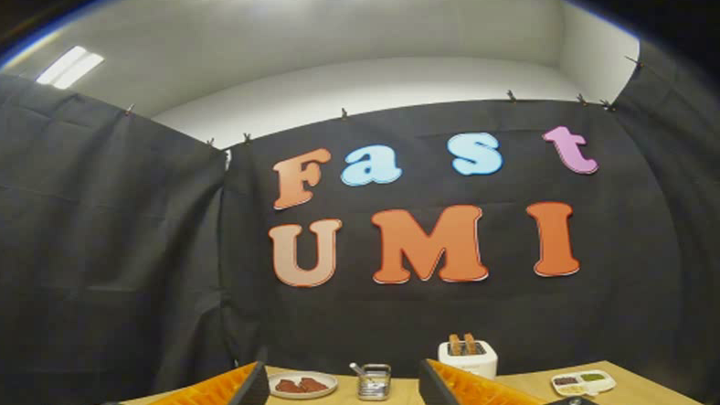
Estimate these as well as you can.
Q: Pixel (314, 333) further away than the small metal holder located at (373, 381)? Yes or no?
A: yes
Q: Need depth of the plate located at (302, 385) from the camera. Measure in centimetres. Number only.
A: 73.3
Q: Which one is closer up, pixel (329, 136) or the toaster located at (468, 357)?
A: toaster located at (468, 357)
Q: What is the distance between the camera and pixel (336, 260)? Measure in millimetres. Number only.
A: 1173
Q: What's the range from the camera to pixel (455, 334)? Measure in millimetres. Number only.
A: 889
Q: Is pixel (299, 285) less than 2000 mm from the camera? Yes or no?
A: yes
